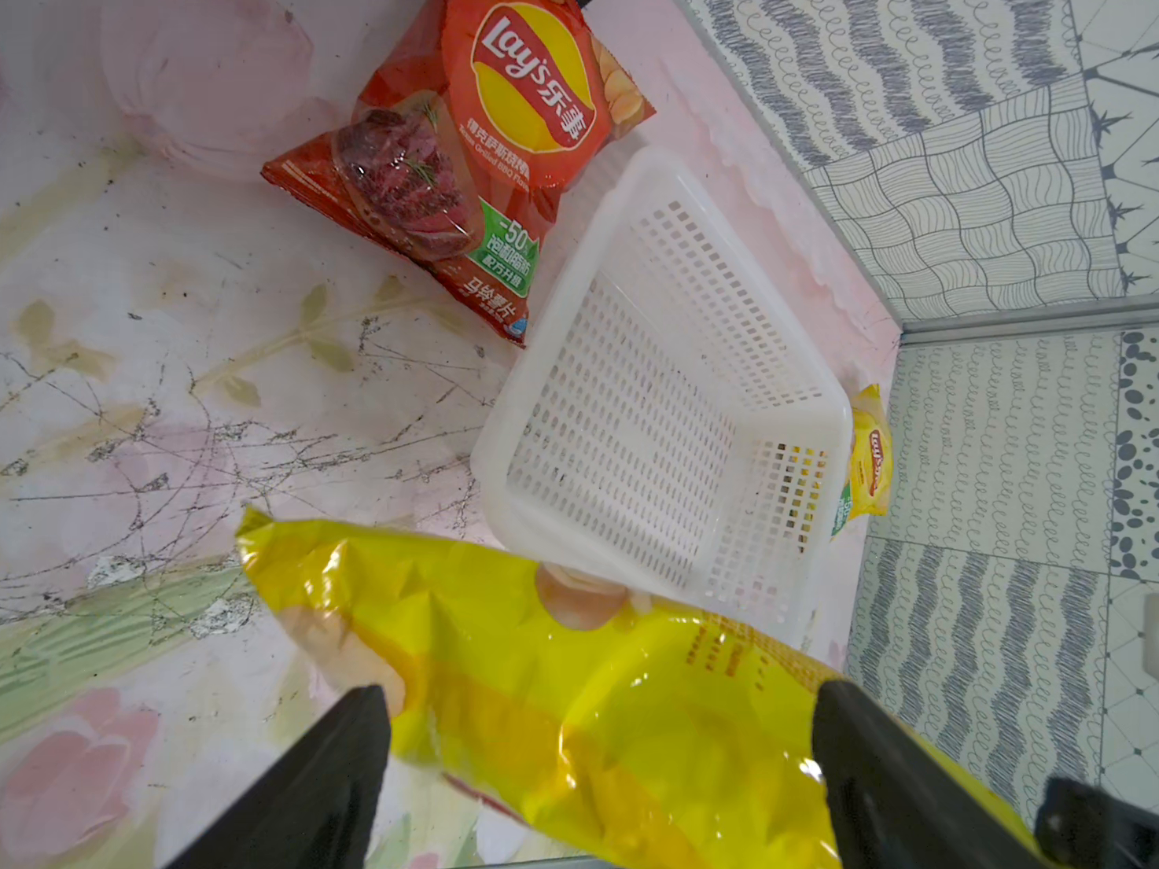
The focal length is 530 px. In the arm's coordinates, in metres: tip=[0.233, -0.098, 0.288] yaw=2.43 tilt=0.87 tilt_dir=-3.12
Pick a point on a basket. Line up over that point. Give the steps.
Basket: at (641, 413)
Going straight down, the gripper lands at: (283, 537)
Error right in the picture ≈ 0.276 m
Error up in the picture ≈ 0.077 m
Picture right, in the arm's axes = (cos(yaw), sin(yaw)) = (cos(2.43), sin(2.43)) = (-0.757, 0.653)
Picture up, in the arm's axes = (-sin(yaw), cos(yaw)) = (-0.653, -0.757)
Move = error right × picture right + error up × picture up = 0.276 × (-0.757, 0.653) + 0.077 × (-0.653, -0.757) = (-0.259, 0.122) m
Target = tip + move = (0.233, -0.098) + (-0.259, 0.122) = (-0.026, 0.024) m
Distance to move = √((-0.259)² + 0.122²) = 0.286 m
Lined up before moving (within 0.02 m)? 0.286 ≥ 0.02, so no
